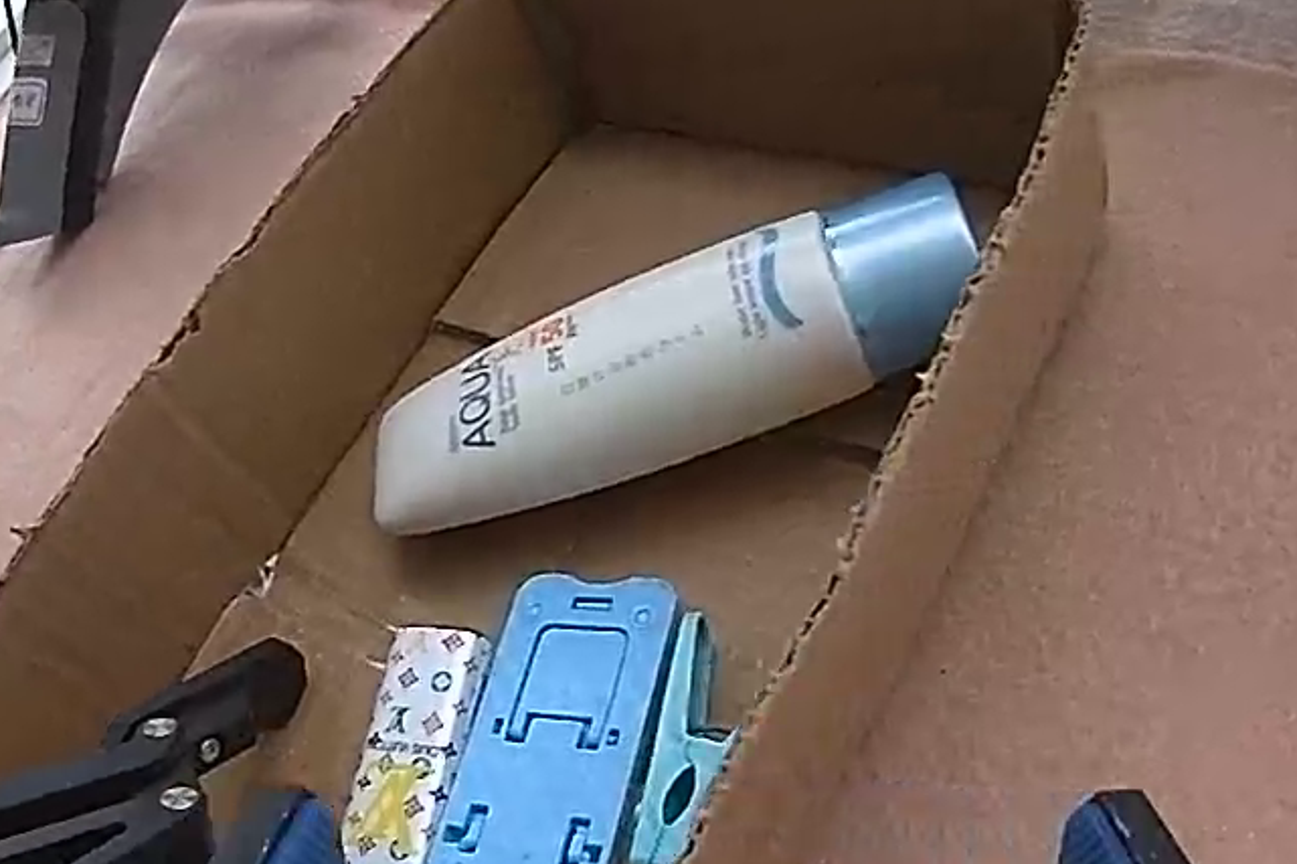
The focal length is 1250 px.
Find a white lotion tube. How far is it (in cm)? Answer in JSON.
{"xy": [763, 328], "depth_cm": 24.6}
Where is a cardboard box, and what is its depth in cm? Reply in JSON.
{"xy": [606, 110], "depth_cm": 34.3}
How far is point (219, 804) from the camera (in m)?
0.262
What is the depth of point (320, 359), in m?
0.300
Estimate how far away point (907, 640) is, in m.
0.227
